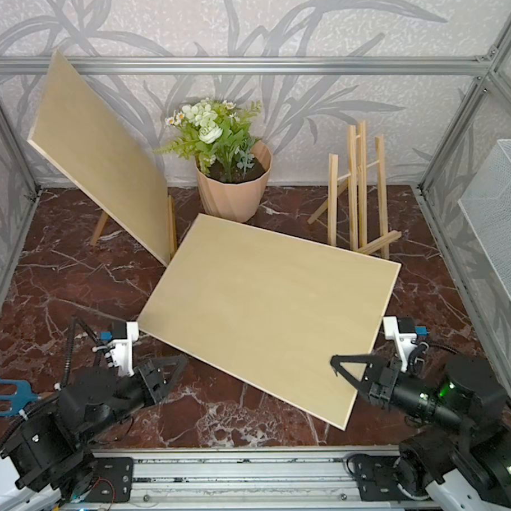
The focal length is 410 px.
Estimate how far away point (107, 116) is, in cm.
108.5
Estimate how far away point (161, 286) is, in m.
0.906
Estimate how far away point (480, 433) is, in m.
0.542
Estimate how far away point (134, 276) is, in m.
1.031
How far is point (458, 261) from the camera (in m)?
1.112
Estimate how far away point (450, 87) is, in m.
1.027
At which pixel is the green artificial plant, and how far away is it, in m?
(221, 135), 0.932 m
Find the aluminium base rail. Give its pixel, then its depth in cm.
(179, 505), 73.3 cm
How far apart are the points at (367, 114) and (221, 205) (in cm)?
45.9
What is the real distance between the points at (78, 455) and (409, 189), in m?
1.103
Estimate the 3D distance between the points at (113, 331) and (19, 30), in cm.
70.1
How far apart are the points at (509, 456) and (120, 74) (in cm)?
101.0
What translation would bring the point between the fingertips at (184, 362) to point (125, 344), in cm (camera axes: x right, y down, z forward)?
-9.7, -4.6, -4.6
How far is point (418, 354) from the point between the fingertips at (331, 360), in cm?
13.1
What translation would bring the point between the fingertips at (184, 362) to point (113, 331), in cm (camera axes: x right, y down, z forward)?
-11.7, -6.8, -4.7
